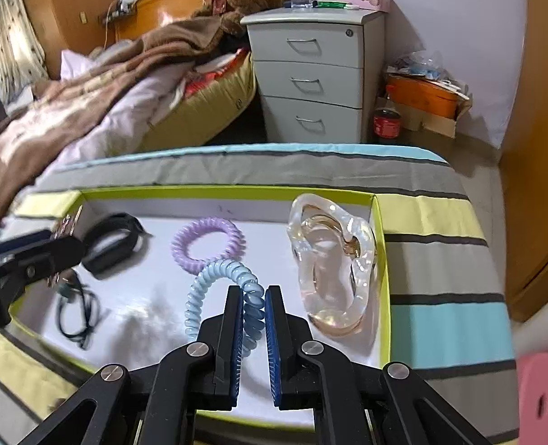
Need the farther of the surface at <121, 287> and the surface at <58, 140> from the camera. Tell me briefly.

Farther: the surface at <58, 140>

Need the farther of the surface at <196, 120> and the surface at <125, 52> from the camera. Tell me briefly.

Farther: the surface at <125, 52>

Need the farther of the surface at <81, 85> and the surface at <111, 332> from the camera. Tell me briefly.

Farther: the surface at <81, 85>

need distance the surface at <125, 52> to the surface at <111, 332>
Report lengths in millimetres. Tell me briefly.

I get 1309 mm.

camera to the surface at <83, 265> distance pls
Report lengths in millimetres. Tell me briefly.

Looks like 192 mm.

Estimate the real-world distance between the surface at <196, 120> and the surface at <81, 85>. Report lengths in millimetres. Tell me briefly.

Somewhere around 738 mm.

